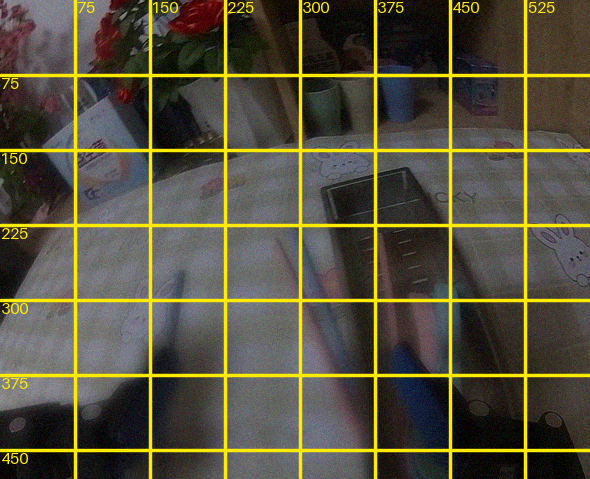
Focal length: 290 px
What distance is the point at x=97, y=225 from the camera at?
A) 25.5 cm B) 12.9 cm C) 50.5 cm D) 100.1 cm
C)
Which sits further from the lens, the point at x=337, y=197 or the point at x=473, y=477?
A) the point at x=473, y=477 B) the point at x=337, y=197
B)
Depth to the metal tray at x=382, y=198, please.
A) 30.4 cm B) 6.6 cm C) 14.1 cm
A)
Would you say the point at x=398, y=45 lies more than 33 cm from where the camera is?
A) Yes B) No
A)
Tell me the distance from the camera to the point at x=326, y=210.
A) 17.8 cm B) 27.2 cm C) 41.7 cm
B)
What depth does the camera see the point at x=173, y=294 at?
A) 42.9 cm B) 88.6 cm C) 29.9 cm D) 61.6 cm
C)
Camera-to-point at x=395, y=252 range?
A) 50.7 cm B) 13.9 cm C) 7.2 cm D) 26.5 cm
D)
